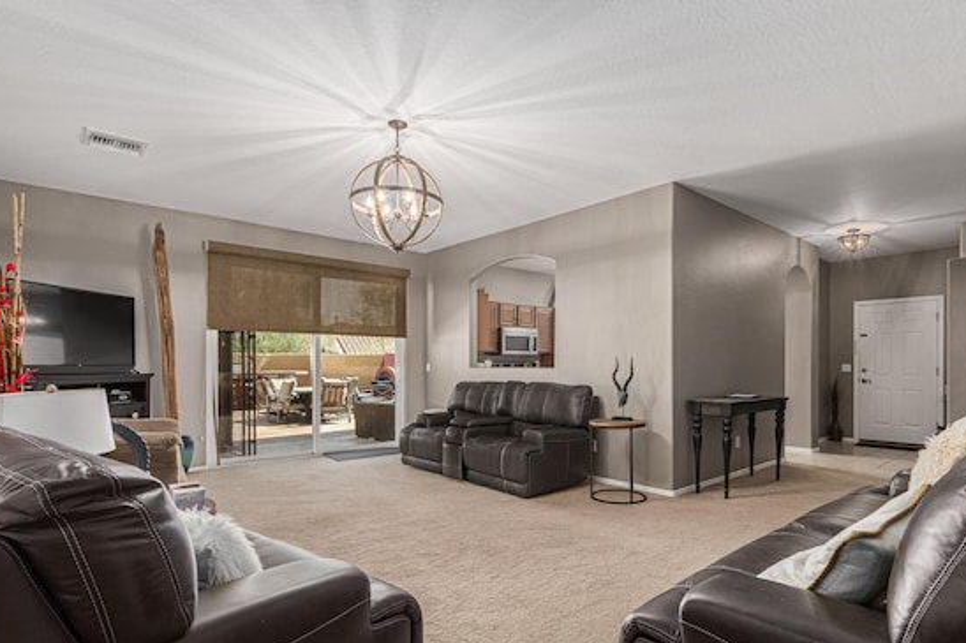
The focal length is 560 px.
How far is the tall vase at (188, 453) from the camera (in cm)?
541.0
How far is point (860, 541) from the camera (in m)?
1.299
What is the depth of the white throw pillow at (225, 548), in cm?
138.3
